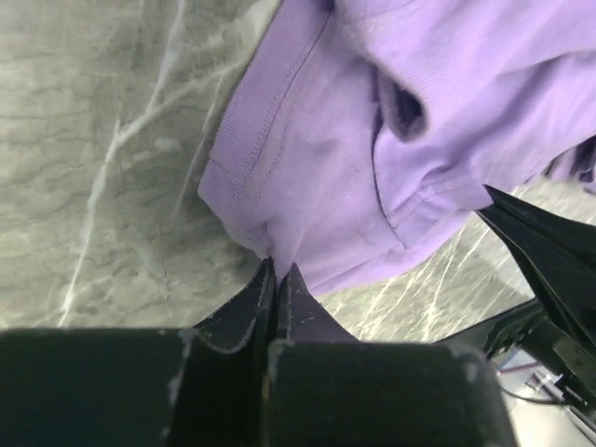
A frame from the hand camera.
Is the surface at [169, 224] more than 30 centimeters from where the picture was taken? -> No.
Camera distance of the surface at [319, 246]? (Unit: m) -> 0.165 meters.
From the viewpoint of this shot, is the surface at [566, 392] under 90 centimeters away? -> Yes.
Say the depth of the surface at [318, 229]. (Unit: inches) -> 6.5 inches.
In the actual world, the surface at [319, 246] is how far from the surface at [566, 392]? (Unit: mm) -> 471 millimeters.
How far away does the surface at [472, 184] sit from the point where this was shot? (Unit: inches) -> 6.8 inches.
